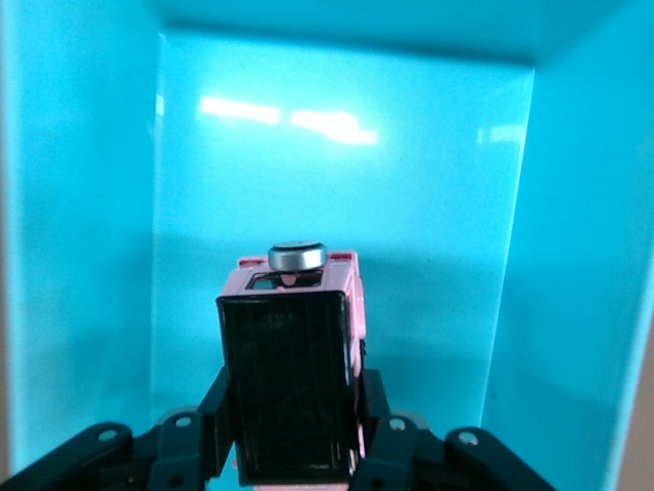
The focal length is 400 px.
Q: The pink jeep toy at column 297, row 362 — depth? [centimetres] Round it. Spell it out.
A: Thirteen centimetres
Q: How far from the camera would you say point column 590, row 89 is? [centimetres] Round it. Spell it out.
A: Eighteen centimetres
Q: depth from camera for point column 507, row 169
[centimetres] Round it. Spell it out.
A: Twenty-three centimetres
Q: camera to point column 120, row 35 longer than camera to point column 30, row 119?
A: Yes
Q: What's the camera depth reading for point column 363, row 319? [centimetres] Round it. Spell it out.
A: Seventeen centimetres
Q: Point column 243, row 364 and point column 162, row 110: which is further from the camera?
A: Point column 162, row 110
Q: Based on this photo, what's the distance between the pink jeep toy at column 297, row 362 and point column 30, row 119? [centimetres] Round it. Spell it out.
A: Fourteen centimetres
